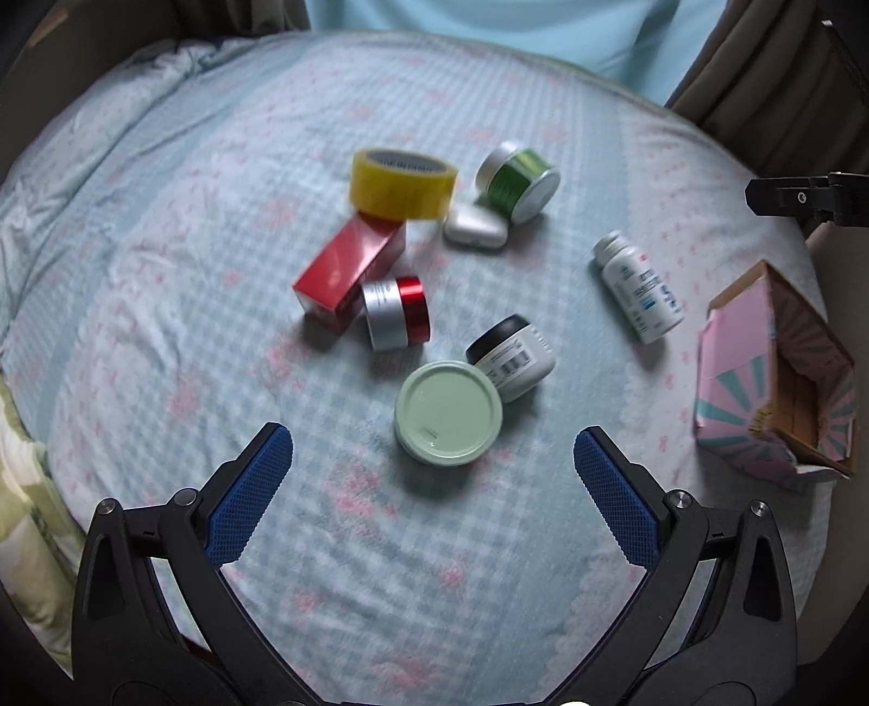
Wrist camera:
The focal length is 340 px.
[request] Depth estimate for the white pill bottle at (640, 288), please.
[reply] ~25.1 centimetres
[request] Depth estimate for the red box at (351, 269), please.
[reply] ~23.2 centimetres
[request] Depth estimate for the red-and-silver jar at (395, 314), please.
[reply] ~21.8 centimetres
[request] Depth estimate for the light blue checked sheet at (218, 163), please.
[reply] ~32.5 centimetres
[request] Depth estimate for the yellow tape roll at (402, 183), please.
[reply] ~23.7 centimetres
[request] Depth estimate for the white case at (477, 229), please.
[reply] ~28.5 centimetres
